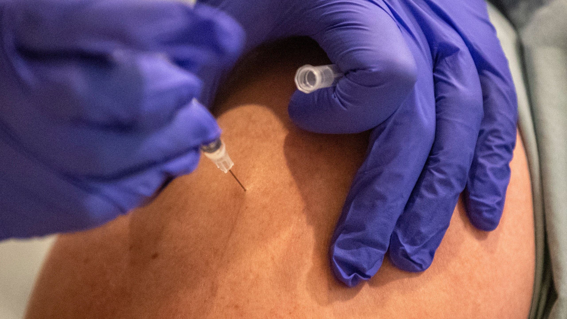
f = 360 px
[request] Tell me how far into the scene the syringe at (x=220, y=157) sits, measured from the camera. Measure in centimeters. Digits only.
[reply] 14.6
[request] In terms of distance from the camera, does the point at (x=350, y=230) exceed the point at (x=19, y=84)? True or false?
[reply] true
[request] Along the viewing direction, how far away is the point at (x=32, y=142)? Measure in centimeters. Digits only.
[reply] 11.0
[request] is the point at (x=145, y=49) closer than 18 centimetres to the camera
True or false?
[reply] true
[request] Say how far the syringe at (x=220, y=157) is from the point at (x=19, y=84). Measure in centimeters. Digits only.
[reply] 6.9
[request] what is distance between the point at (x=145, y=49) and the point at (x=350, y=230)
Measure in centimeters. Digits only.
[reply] 11.4
